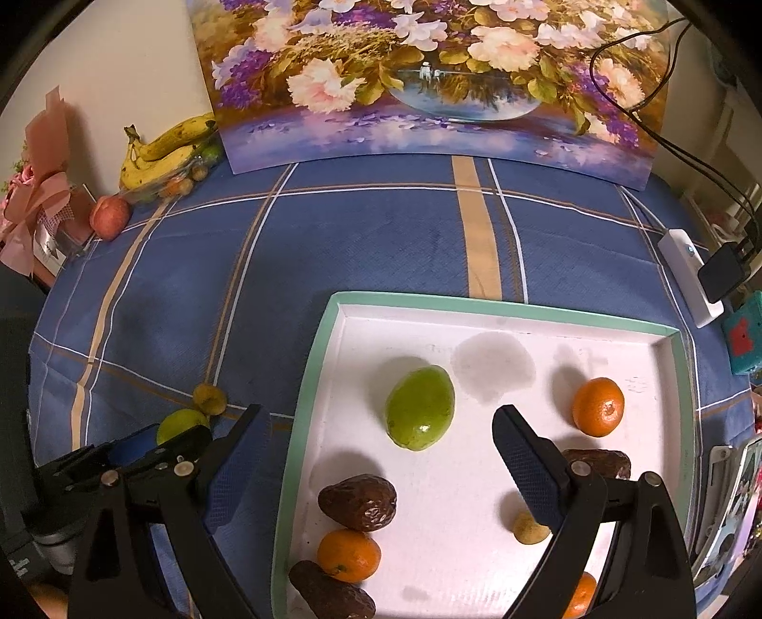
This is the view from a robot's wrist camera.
Prompt: To push the green fruit at <422, 403> toward the small brownish-yellow fruit at <210, 398>, should I put my hand on the right or left side of the green fruit at <422, 403>, as seen from the camera?
Response: right

Prompt: If x increases rightward in the image, is the image x of the flower painting minus the image x of the green fruit at <422, 403> negative or positive?
Response: negative

